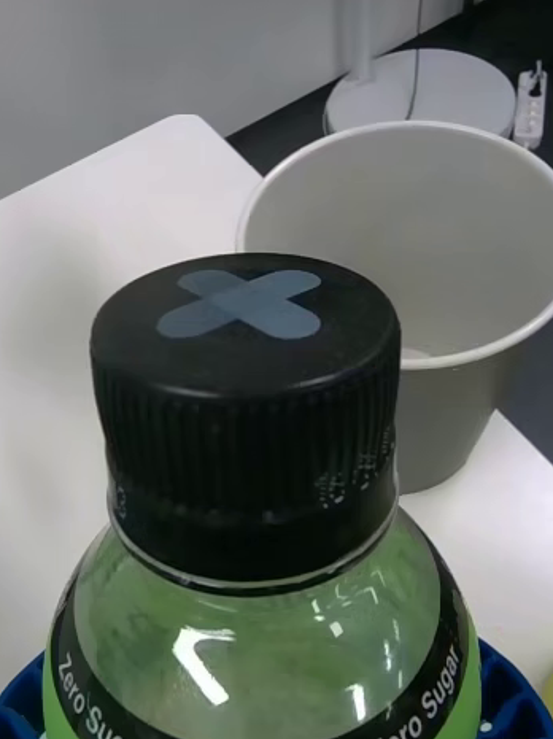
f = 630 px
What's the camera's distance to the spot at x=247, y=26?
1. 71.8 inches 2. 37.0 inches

1.

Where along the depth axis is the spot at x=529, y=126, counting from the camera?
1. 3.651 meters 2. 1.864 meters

2.

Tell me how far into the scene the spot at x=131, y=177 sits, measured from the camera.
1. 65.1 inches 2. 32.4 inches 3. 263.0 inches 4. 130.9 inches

2.

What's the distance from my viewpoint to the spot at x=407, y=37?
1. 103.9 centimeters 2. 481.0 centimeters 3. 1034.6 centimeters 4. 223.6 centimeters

4.

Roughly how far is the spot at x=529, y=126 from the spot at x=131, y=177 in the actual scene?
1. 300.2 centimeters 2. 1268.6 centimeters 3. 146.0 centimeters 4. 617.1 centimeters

3.

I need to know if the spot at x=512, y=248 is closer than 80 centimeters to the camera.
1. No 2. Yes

2.

